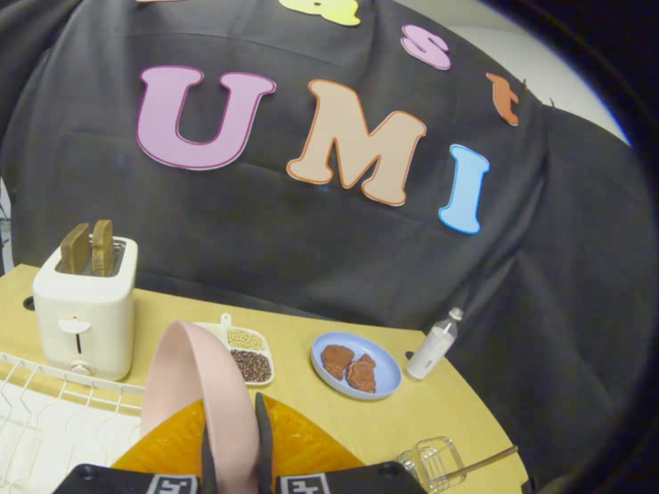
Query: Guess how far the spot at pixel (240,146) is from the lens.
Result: about 63.0 cm
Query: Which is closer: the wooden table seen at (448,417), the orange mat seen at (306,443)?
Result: the orange mat
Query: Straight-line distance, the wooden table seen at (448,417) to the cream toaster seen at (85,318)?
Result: about 65.1 cm
